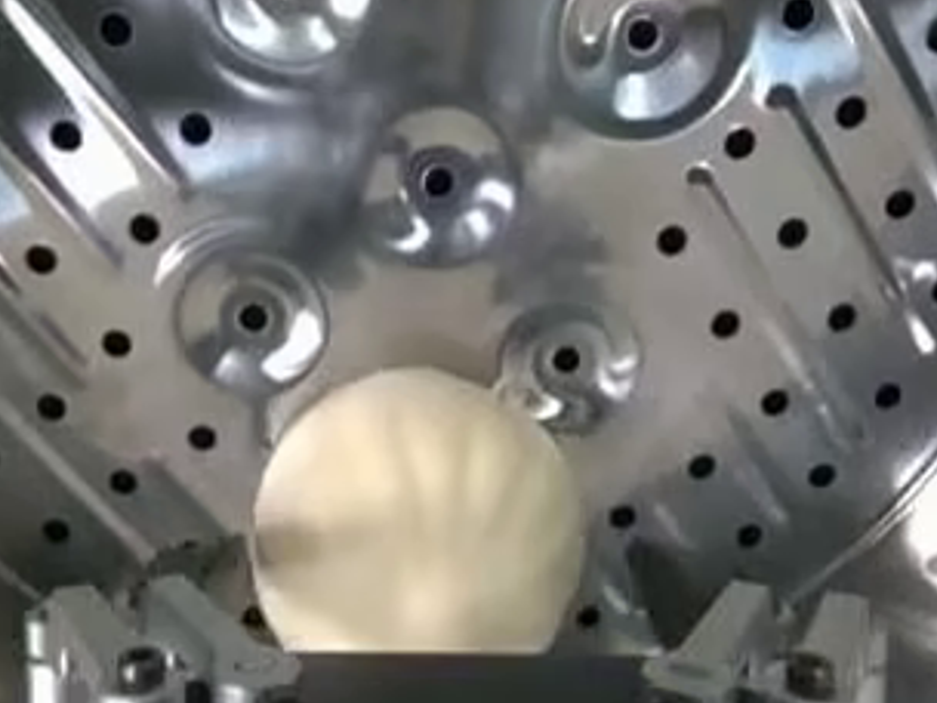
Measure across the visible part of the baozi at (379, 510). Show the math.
Actual size ≈ 7.9 cm
Edge pixels: (254, 510), (581, 510)
Apparent size = 581 − 254 = 327 px
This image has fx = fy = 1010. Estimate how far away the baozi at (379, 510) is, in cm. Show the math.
Depth = focal length × actual size / apparent size = 1010 × 7.9 / 327 = 24.4 cm
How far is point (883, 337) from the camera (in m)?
0.233
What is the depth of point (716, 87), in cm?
21.3
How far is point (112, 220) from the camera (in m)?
0.222
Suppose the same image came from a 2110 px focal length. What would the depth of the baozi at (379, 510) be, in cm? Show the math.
Depth = focal length × actual size / apparent size = 2110 × 7.9 / 327 = 51.0 cm
